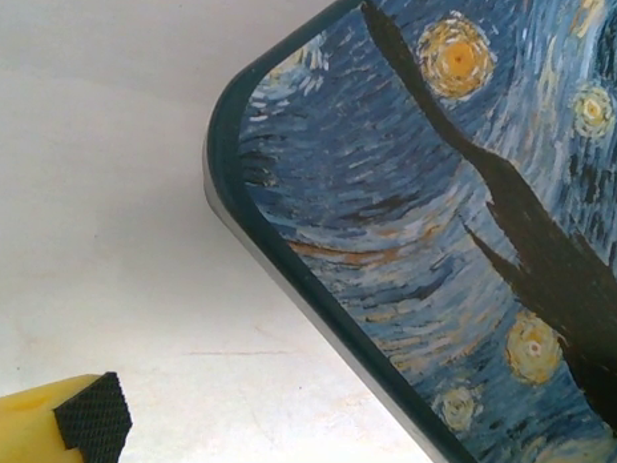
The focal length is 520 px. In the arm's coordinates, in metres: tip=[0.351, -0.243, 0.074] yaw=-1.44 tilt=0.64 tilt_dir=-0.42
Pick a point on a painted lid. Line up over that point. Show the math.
Painted lid: pixel (543, 153)
Going straight down, the gripper lands at: (307, 342)
Offset right in the picture ≈ 0.034 m
Offset up in the picture ≈ 0.045 m
Picture right, in the arm's axes = (cos(yaw), sin(yaw)) = (cos(-1.44), sin(-1.44)) = (0.130, -0.991)
Picture up, in the arm's axes = (-sin(yaw), cos(yaw)) = (0.991, 0.130)
Move = offset right × picture right + offset up × picture up = 0.034 × (0.130, -0.991) + 0.045 × (0.991, 0.130) = (0.049, -0.028) m
New position = tip + move = (0.351, -0.243) + (0.049, -0.028) = (0.400, -0.271) m
Length of the move = √(0.049² + (-0.028)²) = 0.056 m
Lined up before the move (within 0.02 m)? 0.056 ≥ 0.02, so no
